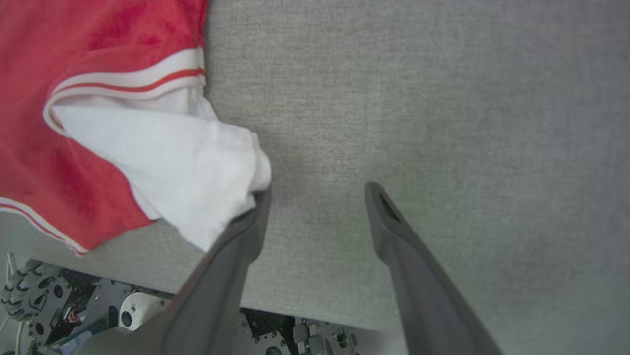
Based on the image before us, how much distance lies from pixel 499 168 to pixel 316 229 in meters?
0.099

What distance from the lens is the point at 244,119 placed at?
0.454 ft

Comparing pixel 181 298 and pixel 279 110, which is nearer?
pixel 181 298

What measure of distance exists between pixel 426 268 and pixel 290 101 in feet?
0.333

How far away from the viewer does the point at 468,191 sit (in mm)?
122

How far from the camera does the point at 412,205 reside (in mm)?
128

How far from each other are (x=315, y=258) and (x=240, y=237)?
0.229 feet

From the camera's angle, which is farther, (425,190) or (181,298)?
(425,190)

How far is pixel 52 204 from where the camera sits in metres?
0.143

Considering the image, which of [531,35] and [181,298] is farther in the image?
[531,35]

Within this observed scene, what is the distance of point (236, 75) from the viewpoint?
0.449 ft

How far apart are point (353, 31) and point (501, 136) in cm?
9.1

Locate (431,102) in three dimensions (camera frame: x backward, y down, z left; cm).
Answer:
(-12.1, -3.7, -6.0)

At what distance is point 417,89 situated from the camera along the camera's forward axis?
121 millimetres

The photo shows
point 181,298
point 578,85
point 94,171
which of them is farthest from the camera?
point 94,171

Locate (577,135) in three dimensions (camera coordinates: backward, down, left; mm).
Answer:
(-109, -19, -128)

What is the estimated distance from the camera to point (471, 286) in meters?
0.130

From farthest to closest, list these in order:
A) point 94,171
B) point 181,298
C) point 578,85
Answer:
point 94,171
point 578,85
point 181,298

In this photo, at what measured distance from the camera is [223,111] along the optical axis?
0.464 feet

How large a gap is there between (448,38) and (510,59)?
32 mm

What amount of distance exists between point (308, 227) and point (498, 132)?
0.109 meters

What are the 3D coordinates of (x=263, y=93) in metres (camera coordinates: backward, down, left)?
(-0.133, -0.045, 0.028)

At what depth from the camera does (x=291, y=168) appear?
13.4cm
